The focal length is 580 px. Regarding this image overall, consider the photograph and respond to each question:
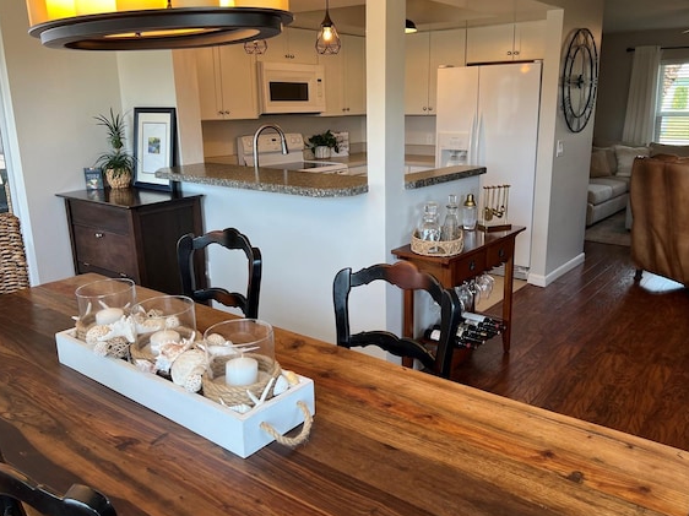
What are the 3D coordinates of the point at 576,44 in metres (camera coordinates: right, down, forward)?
(1.78, -1.63, 4.34)

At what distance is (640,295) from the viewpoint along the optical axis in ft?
14.3

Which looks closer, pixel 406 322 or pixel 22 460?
pixel 22 460

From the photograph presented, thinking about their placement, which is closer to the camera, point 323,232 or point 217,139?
point 323,232

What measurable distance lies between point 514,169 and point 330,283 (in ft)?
7.18

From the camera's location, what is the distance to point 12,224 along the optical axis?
2.28m

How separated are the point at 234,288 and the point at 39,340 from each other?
1854 millimetres

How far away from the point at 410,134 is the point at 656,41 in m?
3.78

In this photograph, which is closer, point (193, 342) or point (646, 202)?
point (193, 342)

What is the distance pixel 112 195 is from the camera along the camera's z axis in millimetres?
3448

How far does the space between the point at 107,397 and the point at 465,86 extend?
4.00 meters

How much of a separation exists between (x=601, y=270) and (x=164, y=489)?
15.5 feet

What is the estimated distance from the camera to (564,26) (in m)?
4.11

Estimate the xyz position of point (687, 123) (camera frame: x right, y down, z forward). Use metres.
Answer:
(4.51, -1.78, 7.46)

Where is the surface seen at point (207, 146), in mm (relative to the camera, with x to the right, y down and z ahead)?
(-1196, -978, 5085)

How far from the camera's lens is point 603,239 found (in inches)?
238

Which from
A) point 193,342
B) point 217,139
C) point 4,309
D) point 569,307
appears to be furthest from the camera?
point 217,139

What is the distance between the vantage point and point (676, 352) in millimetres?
3403

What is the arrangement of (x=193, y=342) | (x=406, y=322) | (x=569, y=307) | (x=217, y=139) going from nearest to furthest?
(x=193, y=342) → (x=406, y=322) → (x=569, y=307) → (x=217, y=139)

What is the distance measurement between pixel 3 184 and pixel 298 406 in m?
2.97

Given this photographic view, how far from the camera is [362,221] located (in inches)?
112

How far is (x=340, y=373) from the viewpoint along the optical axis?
4.87ft

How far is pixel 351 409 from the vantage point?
4.29 ft
